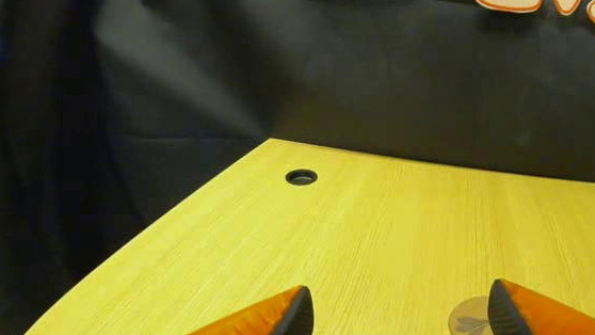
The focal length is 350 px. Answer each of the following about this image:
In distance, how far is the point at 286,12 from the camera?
0.53m

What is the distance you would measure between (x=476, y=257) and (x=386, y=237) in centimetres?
11.7

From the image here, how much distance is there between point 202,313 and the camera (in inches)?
11.87

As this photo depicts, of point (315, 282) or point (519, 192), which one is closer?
point (315, 282)

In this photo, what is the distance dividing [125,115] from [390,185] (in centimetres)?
58.9

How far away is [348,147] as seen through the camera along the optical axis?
0.63 meters

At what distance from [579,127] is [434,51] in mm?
316

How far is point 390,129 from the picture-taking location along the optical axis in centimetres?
58.1

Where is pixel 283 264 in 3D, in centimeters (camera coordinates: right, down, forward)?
(-2.1, 12.2, 37.5)

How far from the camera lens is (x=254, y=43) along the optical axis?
576 millimetres

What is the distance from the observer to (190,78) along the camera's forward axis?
2.060 feet

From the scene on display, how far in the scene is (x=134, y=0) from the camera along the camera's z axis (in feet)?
1.89

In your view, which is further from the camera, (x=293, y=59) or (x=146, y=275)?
(x=293, y=59)

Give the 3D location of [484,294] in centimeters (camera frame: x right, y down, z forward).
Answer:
(18.7, 16.2, 30.2)

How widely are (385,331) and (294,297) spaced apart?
0.639 feet

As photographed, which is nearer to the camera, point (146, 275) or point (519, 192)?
point (146, 275)

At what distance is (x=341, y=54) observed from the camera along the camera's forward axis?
1.771 feet
